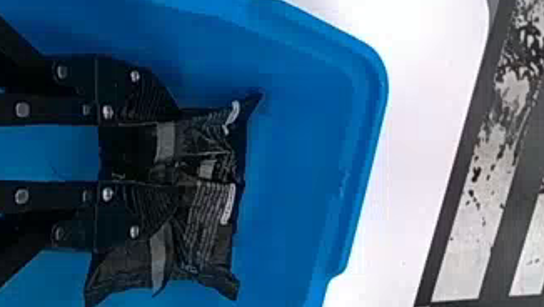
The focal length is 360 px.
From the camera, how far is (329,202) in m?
0.186

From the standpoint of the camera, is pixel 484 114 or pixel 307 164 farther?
pixel 484 114

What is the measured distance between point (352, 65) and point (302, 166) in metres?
0.062

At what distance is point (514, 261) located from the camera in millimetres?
1957

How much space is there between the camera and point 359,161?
181 mm

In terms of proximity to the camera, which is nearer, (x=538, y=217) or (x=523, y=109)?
(x=523, y=109)

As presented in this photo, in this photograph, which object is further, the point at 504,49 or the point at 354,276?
the point at 504,49

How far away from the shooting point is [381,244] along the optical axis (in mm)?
307

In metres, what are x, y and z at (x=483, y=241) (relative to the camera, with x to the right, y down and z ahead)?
(1.069, 0.445, 1.759)

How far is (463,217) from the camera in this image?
1.640 m

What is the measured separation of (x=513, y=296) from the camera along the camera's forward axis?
2025 millimetres

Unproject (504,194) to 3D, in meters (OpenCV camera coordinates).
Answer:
(1.198, 0.211, 1.781)

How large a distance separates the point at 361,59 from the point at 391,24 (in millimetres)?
118

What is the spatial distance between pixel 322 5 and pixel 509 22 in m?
1.726

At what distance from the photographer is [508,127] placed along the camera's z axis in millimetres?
1681

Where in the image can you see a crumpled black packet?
(209, 145)

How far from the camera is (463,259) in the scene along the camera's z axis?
1705 millimetres

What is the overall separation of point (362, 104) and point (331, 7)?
0.327 feet
